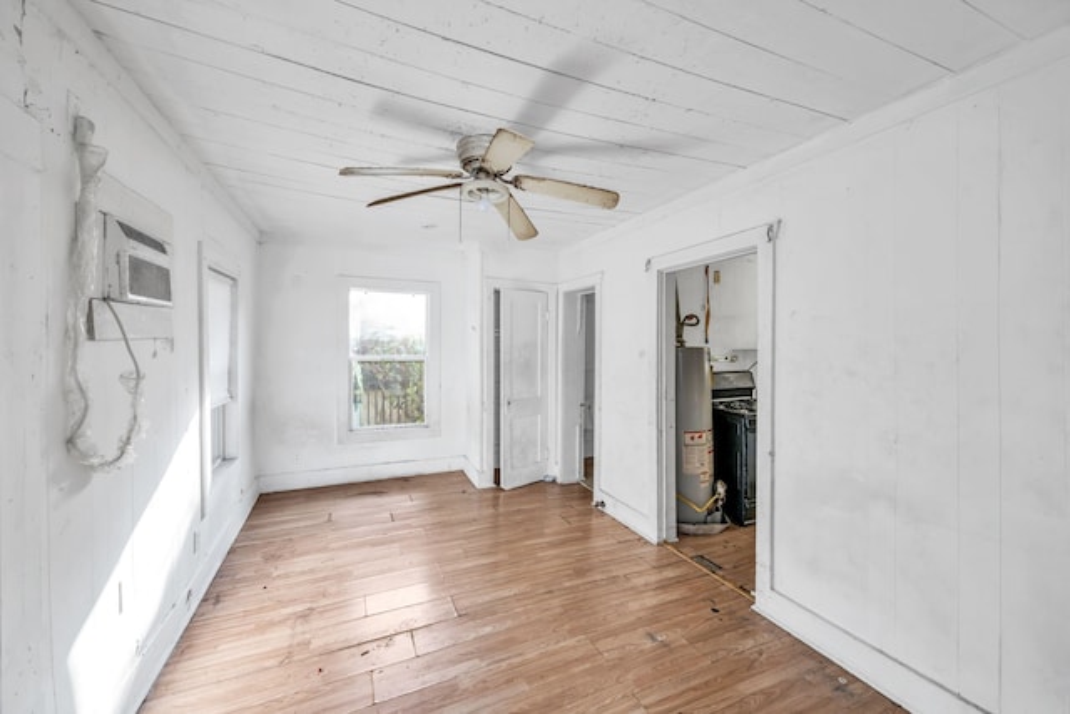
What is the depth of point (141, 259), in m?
1.58
